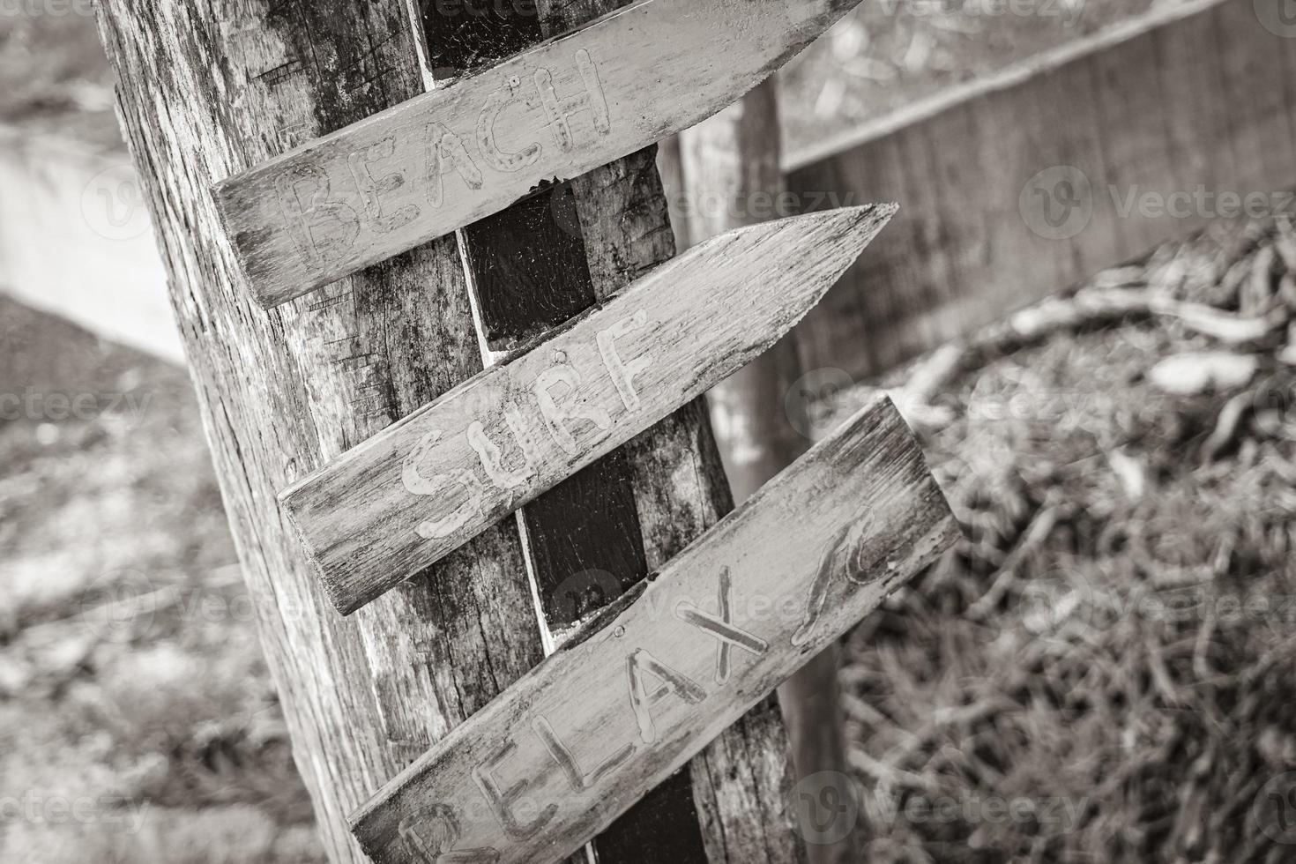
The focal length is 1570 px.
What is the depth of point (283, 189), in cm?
91.1
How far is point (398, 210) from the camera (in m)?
0.931
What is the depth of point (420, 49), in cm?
95.8
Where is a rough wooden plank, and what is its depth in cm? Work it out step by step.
Location: (567, 399)
Opposite edges: (313, 554), (888, 207)
Size in pixels = √((888 - 313)² + (554 - 207)²) = 672 px
Actual size ≈ 42.0 cm
Depth = focal length × actual size / size in pixels = 1570 × 42.0 / 672 = 98.1 cm
